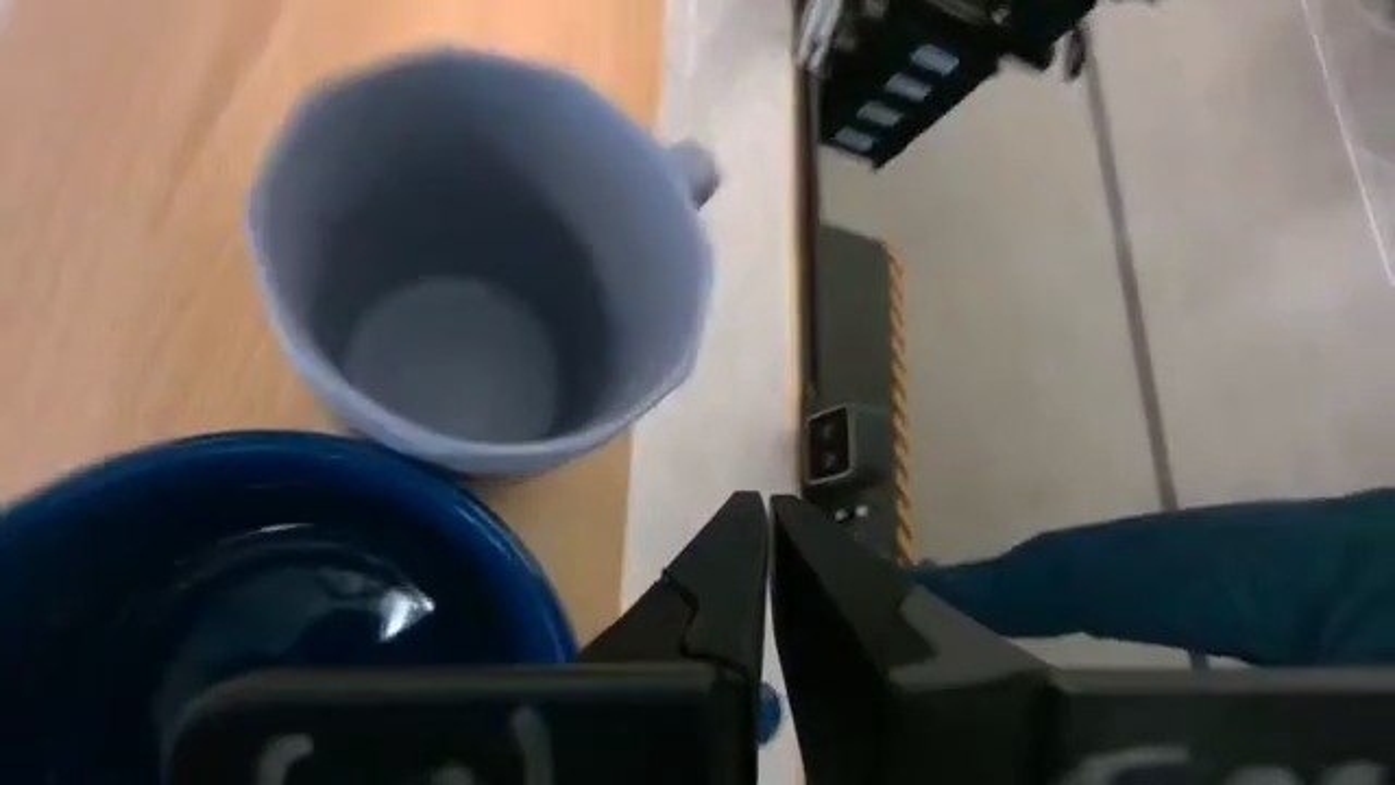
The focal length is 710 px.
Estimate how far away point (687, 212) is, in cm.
16.1
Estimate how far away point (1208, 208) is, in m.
2.653
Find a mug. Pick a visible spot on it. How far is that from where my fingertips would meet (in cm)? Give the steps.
Where the fingertips would meet: at (769, 523), depth ≈ 11.0 cm
Mug: at (482, 251), depth ≈ 22.0 cm
Forward = object depth − fingertip depth = 22.0 − 11.0 = 11.0 cm
Right of the fingertips ≈ -7.9 cm
Down from the fingertips ≈ -6.5 cm
Total distance = √(forward² + right² + down²) = √(11.0² + (-7.9)² + (-6.5)²) = 15.0 cm
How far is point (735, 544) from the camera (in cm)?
8.4
